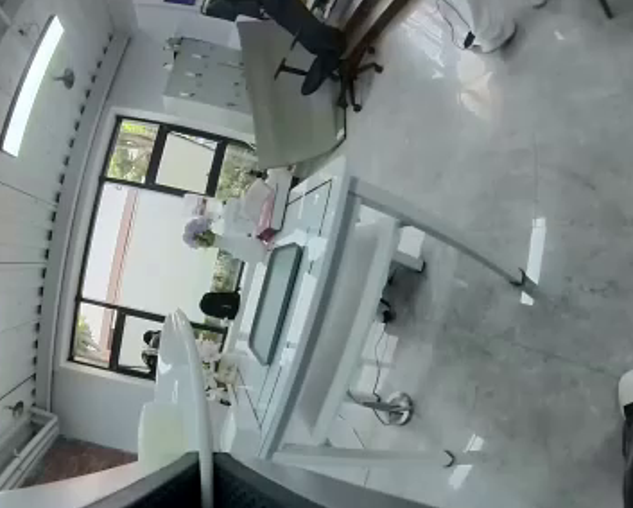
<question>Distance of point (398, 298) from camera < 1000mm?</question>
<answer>Nope</answer>
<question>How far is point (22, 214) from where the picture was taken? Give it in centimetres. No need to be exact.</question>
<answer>168cm</answer>
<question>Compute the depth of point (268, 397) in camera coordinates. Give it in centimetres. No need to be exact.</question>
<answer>61cm</answer>
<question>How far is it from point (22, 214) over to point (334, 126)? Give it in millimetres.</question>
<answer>3179mm</answer>
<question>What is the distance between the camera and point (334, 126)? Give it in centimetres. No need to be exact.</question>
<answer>277cm</answer>
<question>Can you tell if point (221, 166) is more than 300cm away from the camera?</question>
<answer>Yep</answer>
